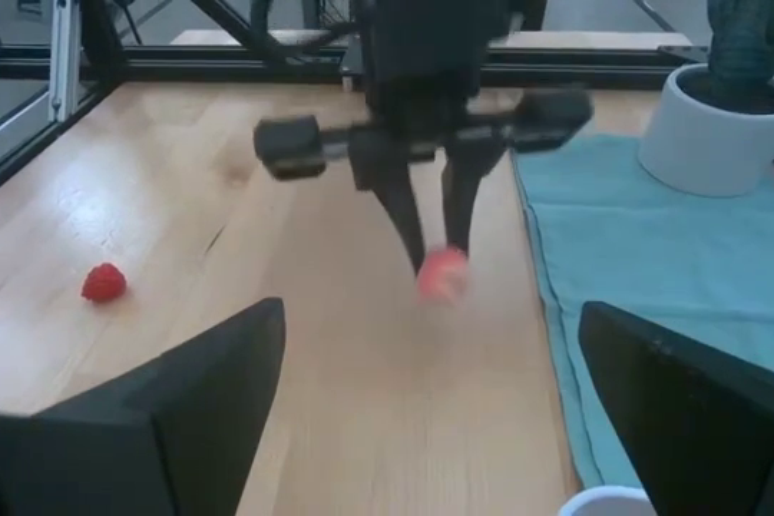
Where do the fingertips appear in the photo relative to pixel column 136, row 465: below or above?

above

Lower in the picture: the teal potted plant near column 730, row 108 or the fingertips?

the fingertips

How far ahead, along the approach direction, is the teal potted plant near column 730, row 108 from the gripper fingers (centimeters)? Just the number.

28.1

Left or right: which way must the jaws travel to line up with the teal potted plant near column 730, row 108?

right

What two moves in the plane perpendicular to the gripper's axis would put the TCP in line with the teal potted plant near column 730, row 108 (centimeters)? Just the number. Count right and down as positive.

25.6, -3.6

